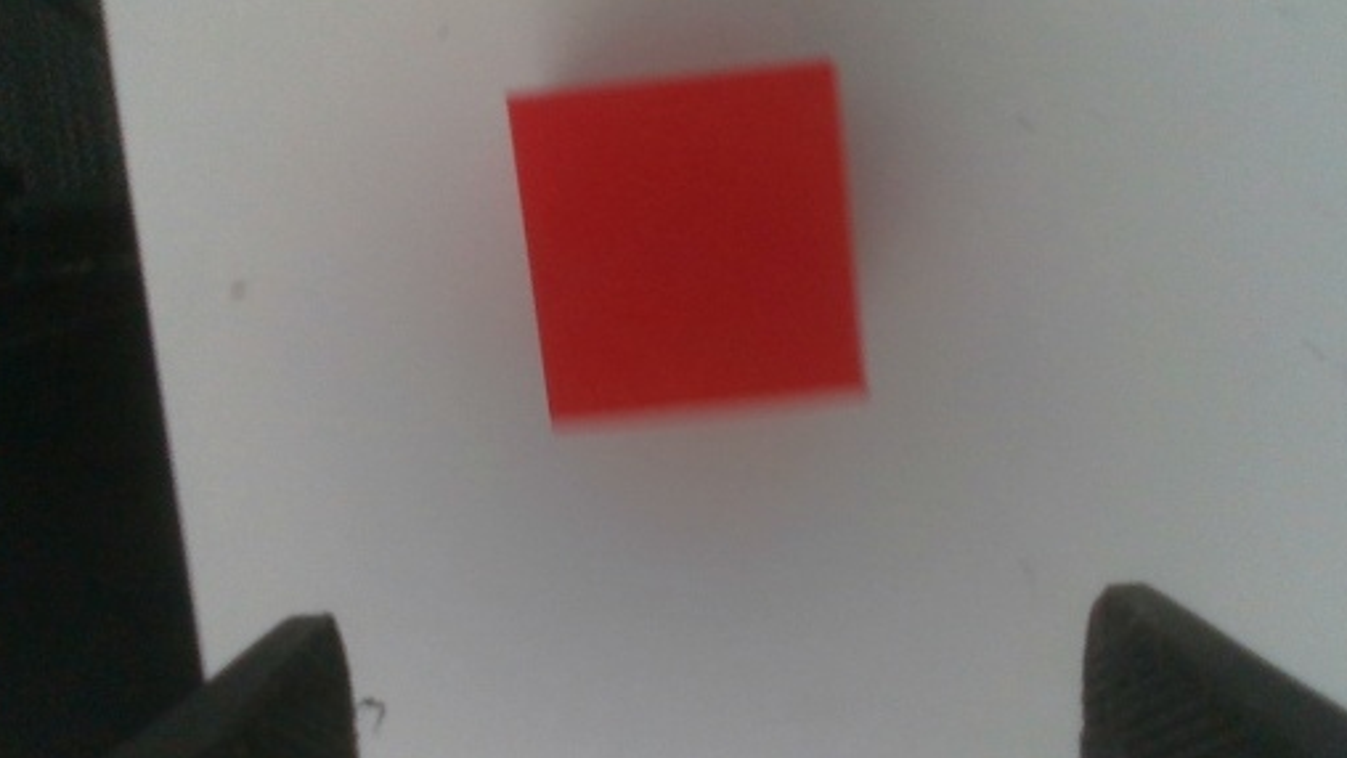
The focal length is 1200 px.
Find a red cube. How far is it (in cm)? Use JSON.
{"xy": [677, 168], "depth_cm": 17.1}
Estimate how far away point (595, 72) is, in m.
0.219
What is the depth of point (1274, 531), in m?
0.233
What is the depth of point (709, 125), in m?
0.170
